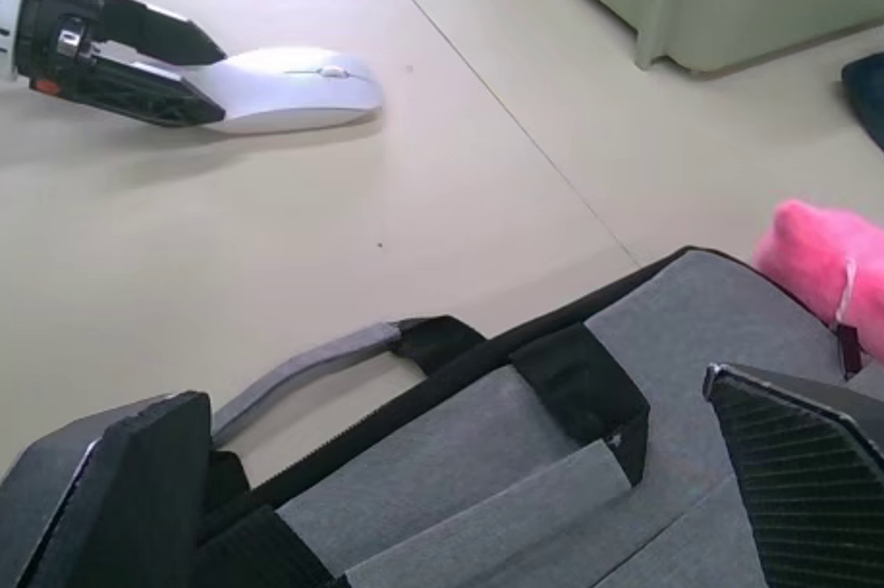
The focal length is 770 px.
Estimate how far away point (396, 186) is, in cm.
42.0
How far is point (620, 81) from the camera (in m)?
0.491
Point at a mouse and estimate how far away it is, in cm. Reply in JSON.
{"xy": [273, 91], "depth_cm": 43.2}
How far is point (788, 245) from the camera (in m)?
0.329
